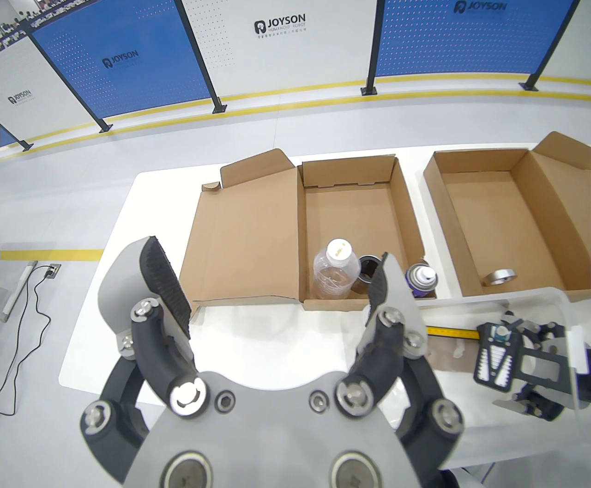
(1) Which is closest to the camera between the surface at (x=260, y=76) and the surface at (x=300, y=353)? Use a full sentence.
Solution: Of the surface at (x=260, y=76) and the surface at (x=300, y=353), the one in front from the camera's view is the surface at (x=300, y=353).
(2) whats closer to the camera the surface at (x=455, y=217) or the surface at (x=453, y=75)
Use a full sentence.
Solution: Comparing how far the surface at (x=455, y=217) and the surface at (x=453, y=75) are from the camera, the nearer is the surface at (x=455, y=217).
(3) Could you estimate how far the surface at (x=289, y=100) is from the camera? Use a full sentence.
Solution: The surface at (x=289, y=100) sits 7.0 feet from the camera.
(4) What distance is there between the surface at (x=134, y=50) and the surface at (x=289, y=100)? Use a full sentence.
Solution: Between the surface at (x=134, y=50) and the surface at (x=289, y=100), the distance is 4.8 feet.
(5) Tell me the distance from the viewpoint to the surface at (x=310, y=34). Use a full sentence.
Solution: The photo places the surface at (x=310, y=34) at a depth of 5.5 feet.
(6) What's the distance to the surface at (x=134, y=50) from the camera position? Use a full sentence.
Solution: The surface at (x=134, y=50) is at a depth of 6.0 feet.
